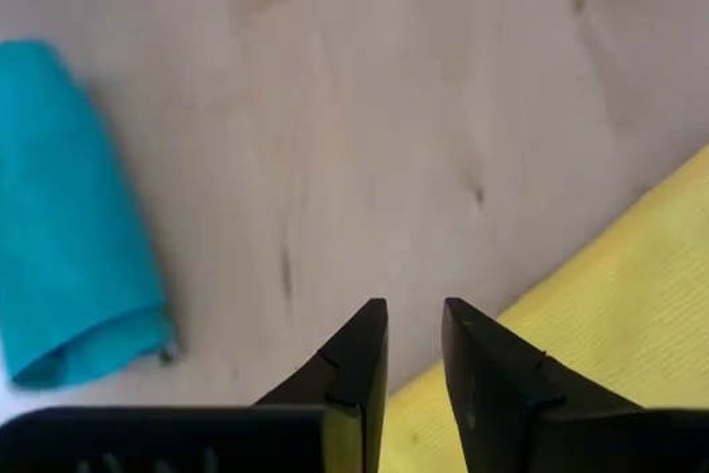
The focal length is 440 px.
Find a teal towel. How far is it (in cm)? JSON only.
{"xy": [75, 272], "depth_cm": 18.7}
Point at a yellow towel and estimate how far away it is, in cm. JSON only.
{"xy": [667, 311], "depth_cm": 13.7}
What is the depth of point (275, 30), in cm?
20.1
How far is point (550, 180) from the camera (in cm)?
15.7
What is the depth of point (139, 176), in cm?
22.5
